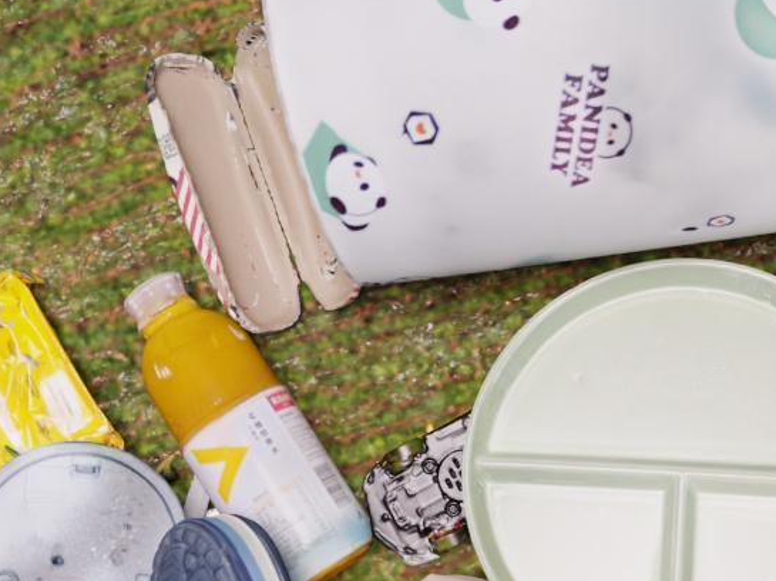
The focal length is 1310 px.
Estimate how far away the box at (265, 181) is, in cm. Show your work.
Edges: (188, 54), (291, 326)
True size ≈ 16.0 cm
Size in the image = √((291 − 188)² + (326 − 54)²) = 291 px
Distance from the camera = focal length × true size ÷ size in the image = 1310 × 16.0 ÷ 291 = 72.0 cm
